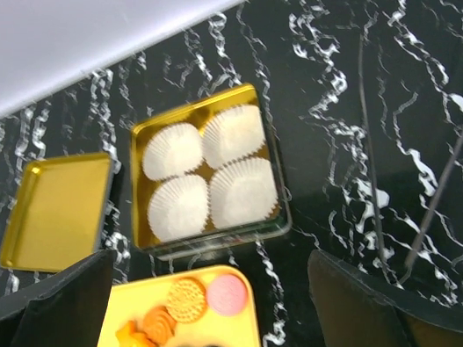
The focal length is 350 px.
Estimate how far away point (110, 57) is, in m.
0.585
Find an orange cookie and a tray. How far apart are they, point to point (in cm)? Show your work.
Orange cookie: pixel (187, 305), depth: about 37.6 cm
Tray: pixel (56, 220), depth: about 51.0 cm
Difference in the image plane: about 22.4 cm
Depth difference = 51.0 - 37.6 = 13.4 cm
Distance = sqrt(difference in the image plane^2 + depth difference^2) = sqrt(22.4^2 + 13.4^2) = 26.1 cm
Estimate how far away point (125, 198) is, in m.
0.475
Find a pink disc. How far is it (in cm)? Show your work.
Pixel: (226, 292)
Opposite edges: (213, 281), (242, 310)
Size in pixels = sqrt((242 - 213)^2 + (310 - 281)^2) = 41 px
Physical size: about 4.3 cm
Distance from the camera = focal length * physical size / size in pixels = 350 * 4.3 / 41 = 36.7 cm
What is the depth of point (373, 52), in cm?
40.5
